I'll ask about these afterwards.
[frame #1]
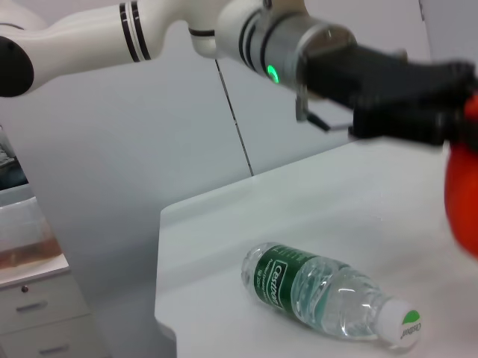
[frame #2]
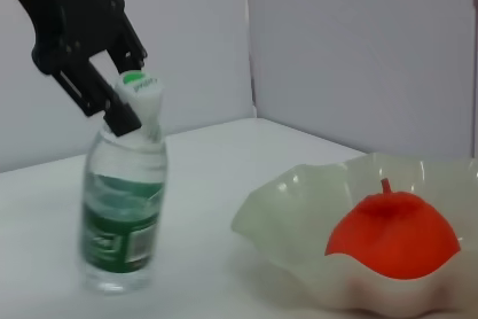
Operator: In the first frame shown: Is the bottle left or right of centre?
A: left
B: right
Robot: B: right
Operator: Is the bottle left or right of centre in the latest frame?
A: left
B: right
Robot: A: left
